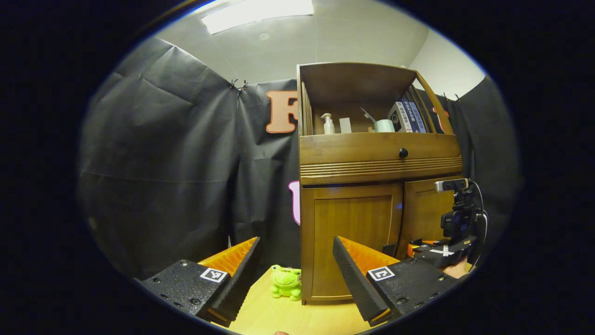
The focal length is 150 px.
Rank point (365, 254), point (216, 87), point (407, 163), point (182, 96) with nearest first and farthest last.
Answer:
point (365, 254)
point (407, 163)
point (182, 96)
point (216, 87)

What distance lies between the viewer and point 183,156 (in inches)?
17.38

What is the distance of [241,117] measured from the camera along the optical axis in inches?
32.10

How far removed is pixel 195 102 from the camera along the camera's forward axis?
1.654 ft

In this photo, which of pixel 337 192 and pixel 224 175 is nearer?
pixel 337 192

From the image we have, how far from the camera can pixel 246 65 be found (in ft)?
5.18

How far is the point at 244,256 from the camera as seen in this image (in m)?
0.10

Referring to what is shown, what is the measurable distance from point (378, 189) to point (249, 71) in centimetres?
232.7

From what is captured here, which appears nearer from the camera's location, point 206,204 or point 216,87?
point 206,204

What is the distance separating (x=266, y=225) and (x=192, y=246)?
0.41 meters

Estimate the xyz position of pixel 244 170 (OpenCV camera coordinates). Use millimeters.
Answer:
(-274, 5, 742)

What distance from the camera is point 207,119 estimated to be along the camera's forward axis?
0.58 metres

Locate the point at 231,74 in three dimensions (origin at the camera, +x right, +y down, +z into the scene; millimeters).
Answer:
(-1005, -1659, 1696)

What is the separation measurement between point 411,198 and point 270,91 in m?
1.00

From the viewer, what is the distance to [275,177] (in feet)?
2.52

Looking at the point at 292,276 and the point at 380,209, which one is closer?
the point at 380,209

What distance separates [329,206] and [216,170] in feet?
1.60

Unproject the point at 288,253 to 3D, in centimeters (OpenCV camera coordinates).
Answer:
(-4.4, 53.5, 70.8)

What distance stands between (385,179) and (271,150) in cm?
60.0

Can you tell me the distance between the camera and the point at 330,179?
14.49 inches

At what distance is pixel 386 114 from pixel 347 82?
0.32 metres

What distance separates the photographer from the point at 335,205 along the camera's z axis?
14.41 inches

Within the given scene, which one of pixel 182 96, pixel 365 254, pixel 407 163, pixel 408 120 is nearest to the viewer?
pixel 365 254
